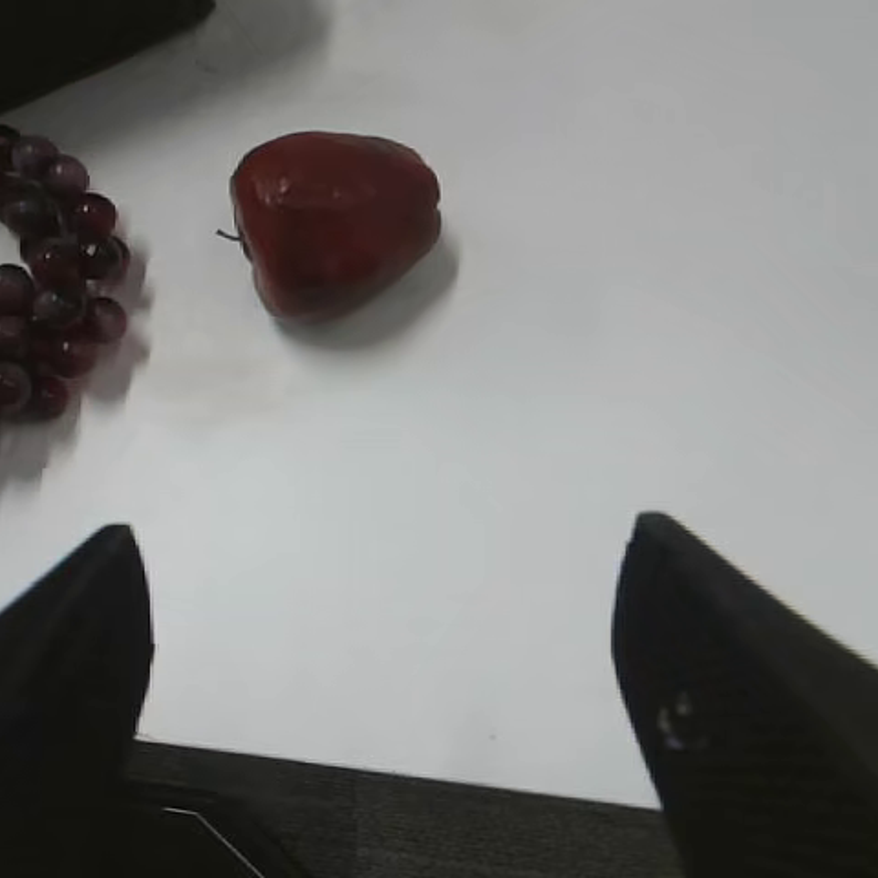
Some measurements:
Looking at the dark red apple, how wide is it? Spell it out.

eight centimetres

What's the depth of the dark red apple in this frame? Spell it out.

thirty-two centimetres

